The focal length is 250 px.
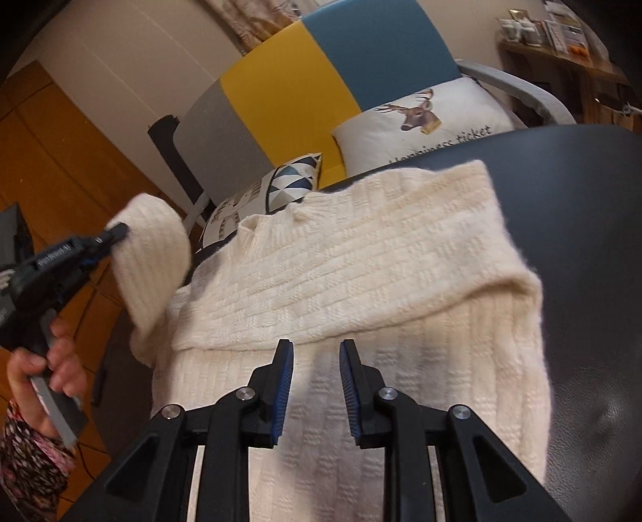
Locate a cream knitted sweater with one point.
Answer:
(341, 281)

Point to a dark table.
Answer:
(582, 241)

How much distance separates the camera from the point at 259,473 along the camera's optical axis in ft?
0.50

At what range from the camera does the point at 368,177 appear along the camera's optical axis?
0.28 meters

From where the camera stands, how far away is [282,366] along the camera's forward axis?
0.10m

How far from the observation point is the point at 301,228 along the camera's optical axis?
0.30m

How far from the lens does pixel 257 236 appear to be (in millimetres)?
352

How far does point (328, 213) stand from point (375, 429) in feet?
0.84

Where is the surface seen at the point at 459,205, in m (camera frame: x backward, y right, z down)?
(-0.179, 0.123, -0.062)

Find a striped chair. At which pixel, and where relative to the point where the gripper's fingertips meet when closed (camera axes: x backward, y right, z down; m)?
(321, 68), offset (-0.458, 0.018, -0.714)

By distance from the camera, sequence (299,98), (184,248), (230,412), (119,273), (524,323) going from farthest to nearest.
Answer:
1. (299,98)
2. (184,248)
3. (119,273)
4. (524,323)
5. (230,412)

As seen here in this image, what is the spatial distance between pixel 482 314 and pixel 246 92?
3.147 feet

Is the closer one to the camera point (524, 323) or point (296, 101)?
point (524, 323)

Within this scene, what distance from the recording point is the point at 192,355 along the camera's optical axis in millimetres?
284

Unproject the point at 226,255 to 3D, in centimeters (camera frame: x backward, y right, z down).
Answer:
(-36.9, -14.0, -3.4)

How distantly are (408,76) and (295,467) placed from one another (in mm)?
930

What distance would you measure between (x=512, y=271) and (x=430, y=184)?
11.9 centimetres

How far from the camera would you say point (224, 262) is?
14.39 inches

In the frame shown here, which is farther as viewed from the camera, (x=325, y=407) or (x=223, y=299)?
(x=223, y=299)

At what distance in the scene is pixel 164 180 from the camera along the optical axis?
133.8 cm
